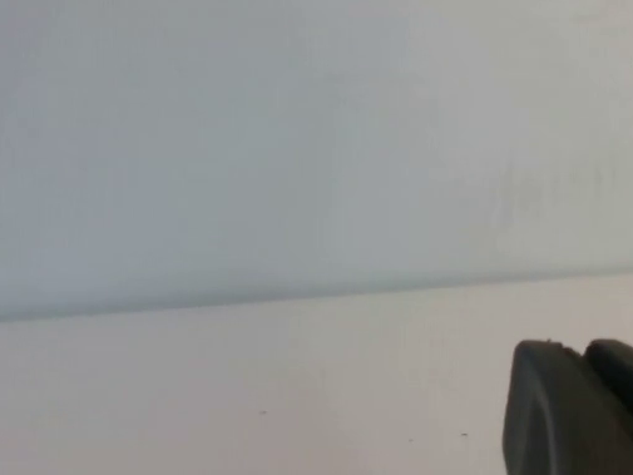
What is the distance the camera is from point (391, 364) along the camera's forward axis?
2.278ft

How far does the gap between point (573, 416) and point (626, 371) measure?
1.7 centimetres

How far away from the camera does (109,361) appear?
0.723 m

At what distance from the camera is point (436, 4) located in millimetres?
711

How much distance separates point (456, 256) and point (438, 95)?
183 mm

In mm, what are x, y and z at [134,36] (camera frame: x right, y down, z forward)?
(-168, -185, 695)

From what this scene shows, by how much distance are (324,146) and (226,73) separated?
121 mm

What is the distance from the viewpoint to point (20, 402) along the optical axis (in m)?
0.659

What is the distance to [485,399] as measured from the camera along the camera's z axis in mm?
634

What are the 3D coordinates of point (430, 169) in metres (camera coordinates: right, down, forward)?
(0.117, -0.070, 0.782)

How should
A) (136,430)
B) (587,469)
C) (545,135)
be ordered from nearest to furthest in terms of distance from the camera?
(587,469)
(136,430)
(545,135)

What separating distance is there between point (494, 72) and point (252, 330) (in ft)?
1.146

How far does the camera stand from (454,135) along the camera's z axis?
30.27 inches

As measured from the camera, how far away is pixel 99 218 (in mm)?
770

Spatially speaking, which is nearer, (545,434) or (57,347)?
(545,434)

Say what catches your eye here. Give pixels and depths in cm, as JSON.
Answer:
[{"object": "pale wall", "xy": [263, 89], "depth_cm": 72.8}]

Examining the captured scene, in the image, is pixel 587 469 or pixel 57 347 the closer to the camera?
pixel 587 469

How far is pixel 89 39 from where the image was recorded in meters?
0.691
